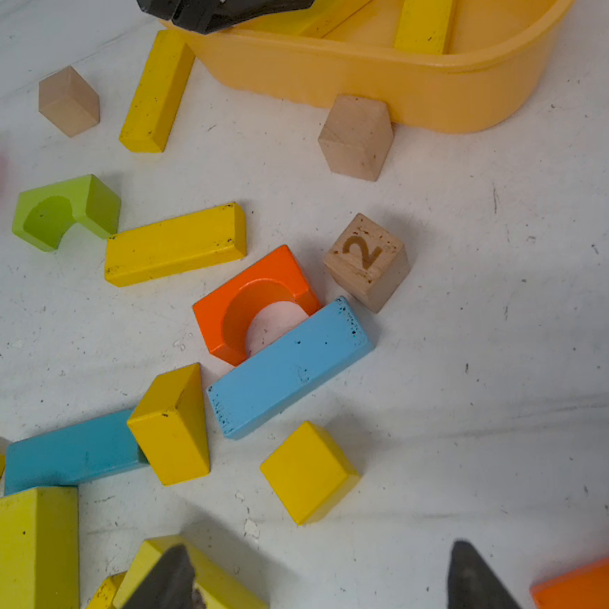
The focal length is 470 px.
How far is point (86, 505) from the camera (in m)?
0.26
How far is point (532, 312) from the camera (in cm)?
22.5
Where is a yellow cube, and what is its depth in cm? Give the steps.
Position in the image: (309, 471)
Edge pixels: (278, 496), (340, 449)
Span in the image = √((340 − 278)² + (496 − 449)²) = 78 px
Real span ≈ 3.3 cm
Distance = focal length × real span / span in the image = 470 × 3.3 / 78 = 19.9 cm
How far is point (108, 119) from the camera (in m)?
0.36
